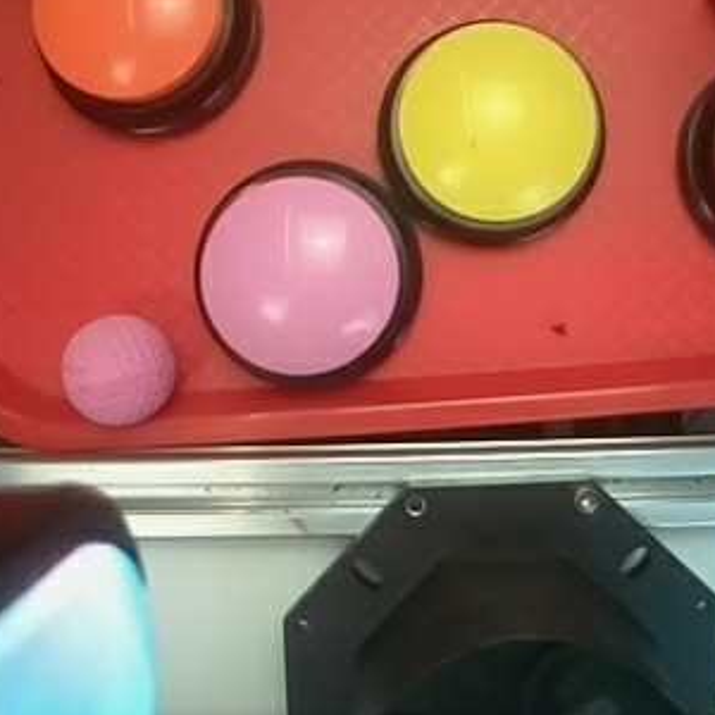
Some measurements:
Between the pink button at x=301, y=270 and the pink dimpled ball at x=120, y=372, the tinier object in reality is the pink dimpled ball.
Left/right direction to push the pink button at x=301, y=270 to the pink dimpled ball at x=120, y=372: left.
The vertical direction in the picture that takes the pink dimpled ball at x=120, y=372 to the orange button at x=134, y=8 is up.
